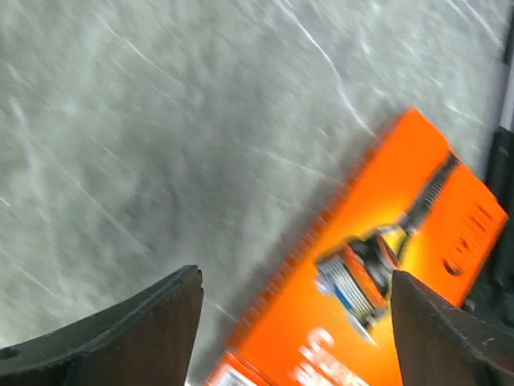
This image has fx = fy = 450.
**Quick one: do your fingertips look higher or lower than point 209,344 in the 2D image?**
Higher.

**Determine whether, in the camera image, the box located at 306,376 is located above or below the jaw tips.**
Below.

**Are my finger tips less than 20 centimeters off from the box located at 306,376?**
Yep.

